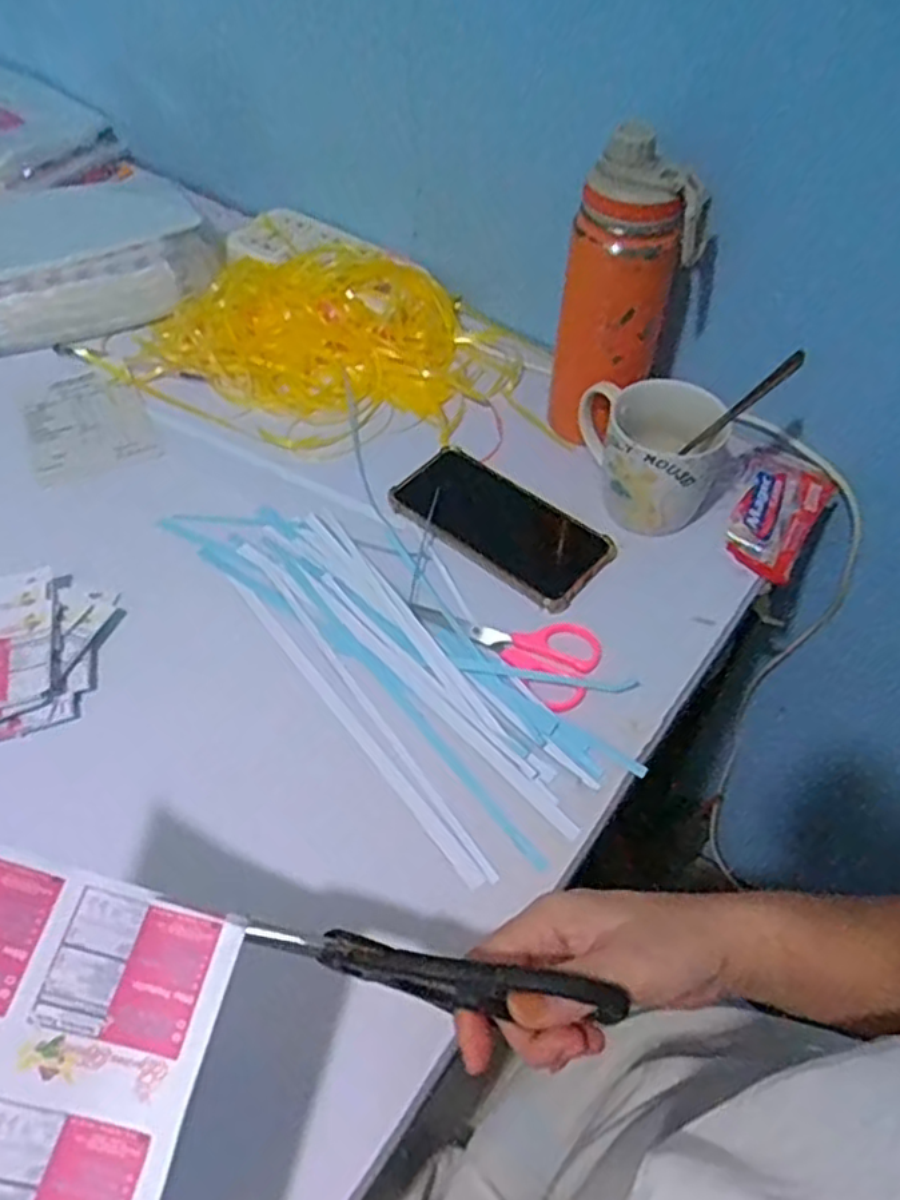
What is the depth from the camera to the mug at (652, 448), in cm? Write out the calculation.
Edges: (654, 379), (654, 537)
Real size across the line of sight ≈ 11.8 cm
Size in pixels = 537 - 379 = 158 px
Focal length ≈ 820 px
Depth = focal length × real size / size in pixels = 820 × 11.8 / 158 = 61.2 cm
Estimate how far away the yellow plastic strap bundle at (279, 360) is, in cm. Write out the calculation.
Edges: (92, 363), (497, 338)
Real size across the line of sight ≈ 36.3 cm
Size in pixels = √((497 - 92)² + (363 - 338)²) = 406 px
Depth = focal length × real size / size in pixels = 820 × 36.3 / 406 = 73.3 cm
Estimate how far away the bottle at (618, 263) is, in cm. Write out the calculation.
Edges: (652, 131), (561, 439)
Real size across the line of sight ≈ 24.1 cm
Size in pixels = √((652 - 561)² + (439 - 131)²) = 321 px
Depth = focal length × real size / size in pixels = 820 × 24.1 / 321 = 61.6 cm
